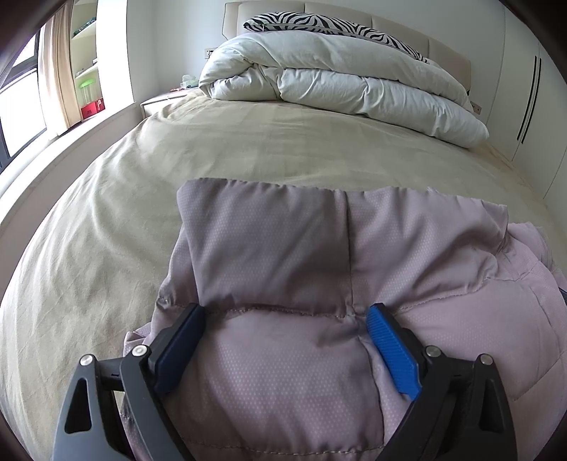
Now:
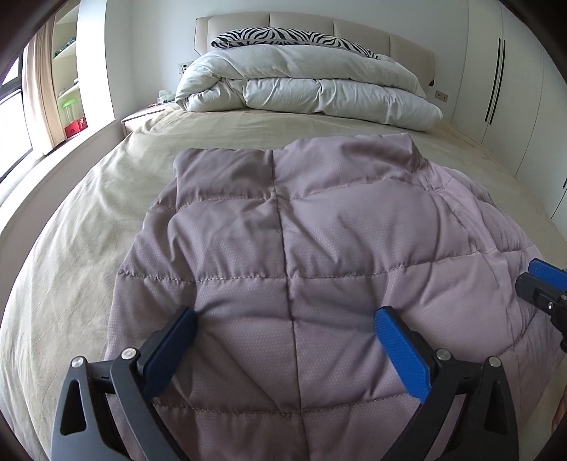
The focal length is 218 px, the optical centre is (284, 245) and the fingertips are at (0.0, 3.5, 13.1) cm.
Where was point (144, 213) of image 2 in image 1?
[144, 250]
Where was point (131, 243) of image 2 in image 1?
[129, 296]
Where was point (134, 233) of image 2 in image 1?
[132, 278]
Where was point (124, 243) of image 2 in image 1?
[118, 292]
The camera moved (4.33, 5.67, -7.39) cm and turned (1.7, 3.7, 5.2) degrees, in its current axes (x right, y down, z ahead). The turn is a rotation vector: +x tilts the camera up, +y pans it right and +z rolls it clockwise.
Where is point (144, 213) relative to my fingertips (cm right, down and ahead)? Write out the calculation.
Same point in image 1: (144, 250)
Lens distortion: too large to triangulate
Depth ≈ 22.9 cm
Right of the camera ≈ -17.4 cm
Down from the camera ≈ -4.0 cm
From the fingertips = (right, down, depth) − fingertips = (-17.4, -4.0, 22.9) − (0.0, 3.5, 13.1) = (-17.4, -7.5, 9.8) cm
Would the fingertips close on that exact spot? no
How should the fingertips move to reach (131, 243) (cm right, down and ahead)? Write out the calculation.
Same point in image 1: (129, 296)
Lens distortion: too large to triangulate
Depth ≈ 19.5 cm
Right of the camera ≈ -16.6 cm
Down from the camera ≈ -0.2 cm
From the fingertips = (right, down, depth) − fingertips = (-16.6, -0.2, 19.5) − (0.0, 3.5, 13.1) = (-16.6, -3.7, 6.4) cm
Would the fingertips close on that exact spot? no
